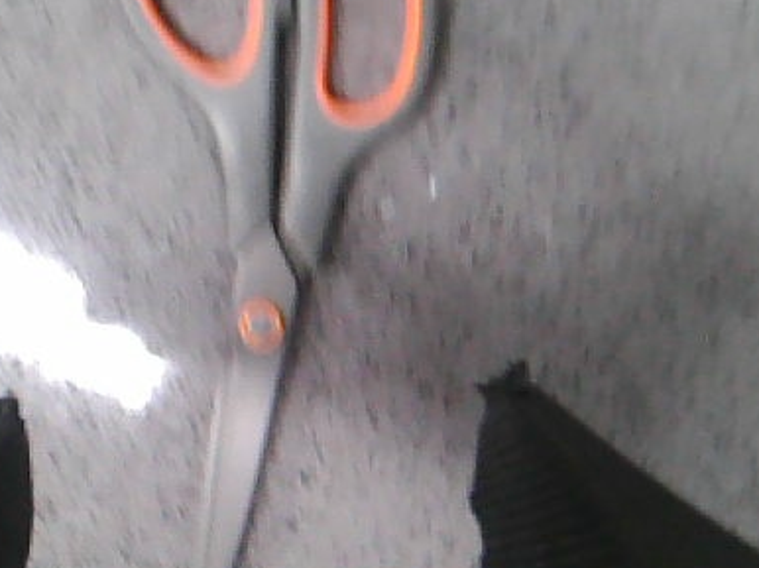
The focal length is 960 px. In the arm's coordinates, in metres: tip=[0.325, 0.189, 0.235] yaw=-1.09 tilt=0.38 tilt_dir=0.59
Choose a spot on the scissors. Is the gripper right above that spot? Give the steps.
Scissors: at (278, 228)
Where the gripper would land: (283, 341)
Error right in the picture ≈ -0.001 m
Error up in the picture ≈ 0.026 m
Picture right, in the arm's axes = (cos(yaw), sin(yaw)) = (cos(-1.09), sin(-1.09)) = (0.462, -0.887)
Picture up, in the arm's axes = (-sin(yaw), cos(yaw)) = (0.887, 0.462)
Move = error right × picture right + error up × picture up = -0.001 × (0.462, -0.887) + 0.026 × (0.887, 0.462) = (0.023, 0.013) m
Goal = tip + move = (0.325, 0.189) + (0.023, 0.013) = (0.348, 0.202) m
Distance to move = √(0.023² + 0.013²) = 0.026 m
Lined up (within 0.02 m)? 0.026 ≥ 0.02, so no
